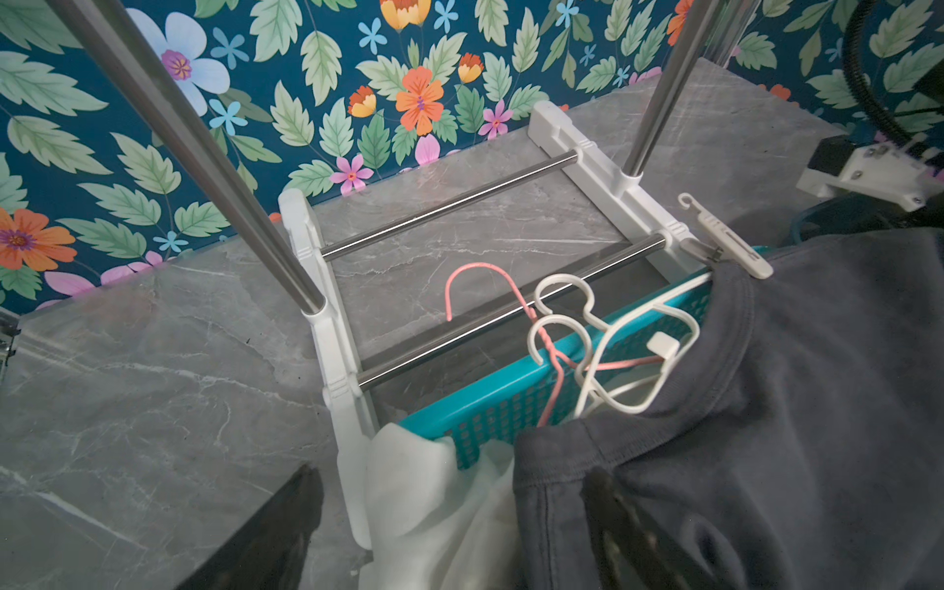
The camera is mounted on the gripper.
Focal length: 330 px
How far do the fingertips need to slide left or right to match up with the basket at (500, 414)?
Lining my fingers up with the basket at (500, 414) takes a sideways move of 3.2 cm right.
The white cloth at (425, 490), left or right of the fingertips, and how much?
Centering the tool tip on the white cloth at (425, 490) calls for a sideways translation of 1.8 cm left.
tool tip to the shirt at (791, 408), distance please
Measured from the fingertips, the shirt at (791, 408) is 18.0 cm away.
Horizontal and vertical move so the jaws point at the white clip at (725, 240)?
The lateral and vertical move bringing the gripper in line with the white clip at (725, 240) is 19.3 cm right and 1.6 cm up.
Relative to the claw's center line in the wrist camera, how far up or down is the white cloth at (425, 490)?
In the end effector frame, the vertical misalignment between the approach axis and the white cloth at (425, 490) is 8.7 cm down.
How much farther forward along the tool axis is the white cloth at (425, 490) than the fingertips?
The along-axis distance from the fingertips to the white cloth at (425, 490) works out to 5.8 cm.
